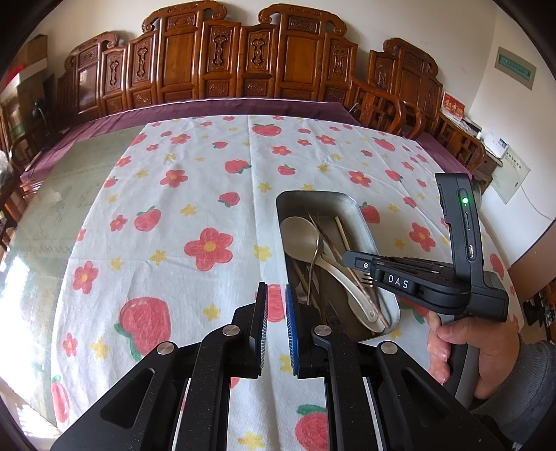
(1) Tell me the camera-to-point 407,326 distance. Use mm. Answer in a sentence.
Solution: The distance from the camera to point 407,326 is 243 mm.
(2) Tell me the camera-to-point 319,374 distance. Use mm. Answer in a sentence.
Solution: The distance from the camera to point 319,374 is 67 mm.
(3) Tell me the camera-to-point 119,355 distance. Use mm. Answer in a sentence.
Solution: The distance from the camera to point 119,355 is 175 mm.
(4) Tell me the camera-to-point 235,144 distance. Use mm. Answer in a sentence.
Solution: The distance from the camera to point 235,144 is 461 mm.
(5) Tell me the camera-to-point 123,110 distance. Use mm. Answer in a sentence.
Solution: The distance from the camera to point 123,110 is 912 mm.
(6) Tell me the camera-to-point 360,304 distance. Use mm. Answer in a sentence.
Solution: The distance from the camera to point 360,304 is 229 mm.
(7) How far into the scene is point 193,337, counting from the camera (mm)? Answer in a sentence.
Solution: Along the camera's viewing axis, point 193,337 is 211 mm out.
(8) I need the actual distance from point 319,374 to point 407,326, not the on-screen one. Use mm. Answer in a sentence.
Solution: The Euclidean distance from point 319,374 to point 407,326 measures 256 mm.
